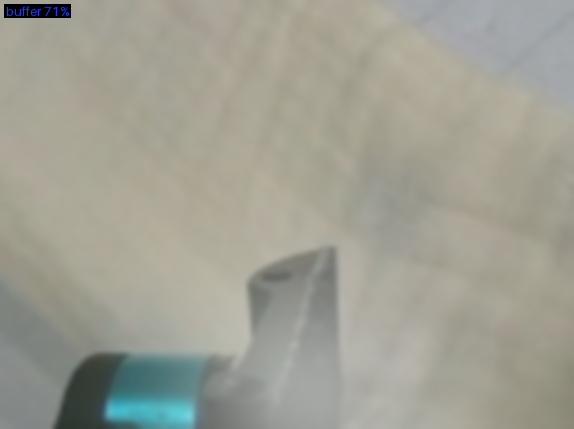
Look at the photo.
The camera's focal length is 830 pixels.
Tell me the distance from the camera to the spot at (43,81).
It's roughly 13.5 cm from the lens.
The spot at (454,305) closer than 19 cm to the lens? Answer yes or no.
Yes.
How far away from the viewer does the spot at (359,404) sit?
It's roughly 9.4 cm from the lens.
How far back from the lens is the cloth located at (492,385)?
Approximately 9.0 cm.
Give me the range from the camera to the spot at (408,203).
That's 10.9 cm.
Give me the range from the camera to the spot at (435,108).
I'd say 11.7 cm.
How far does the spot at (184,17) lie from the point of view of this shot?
About 13.9 cm.
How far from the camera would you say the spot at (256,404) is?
6.7 cm.
